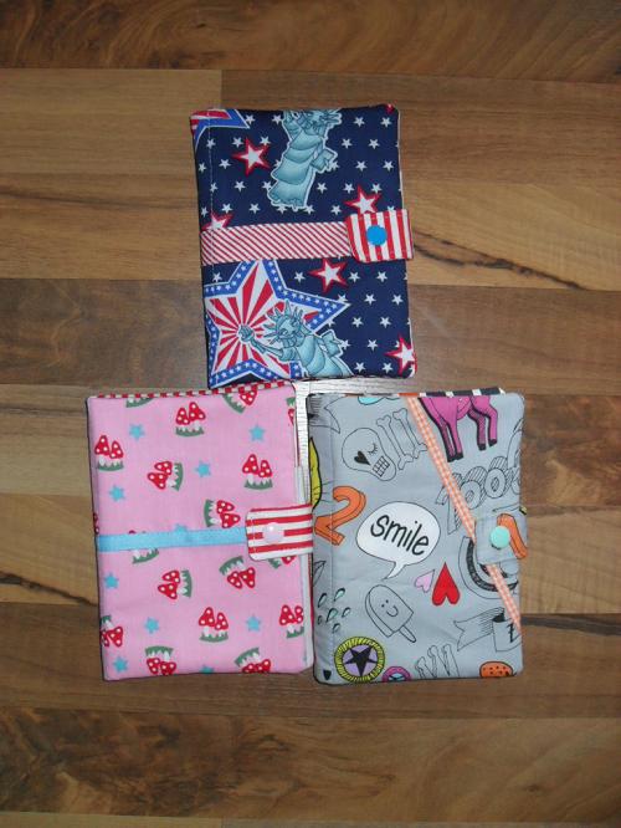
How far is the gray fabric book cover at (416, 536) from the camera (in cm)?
49.5
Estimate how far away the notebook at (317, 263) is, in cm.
49.5
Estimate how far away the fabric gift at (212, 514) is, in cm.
49.5
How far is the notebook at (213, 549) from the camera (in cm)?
49.5
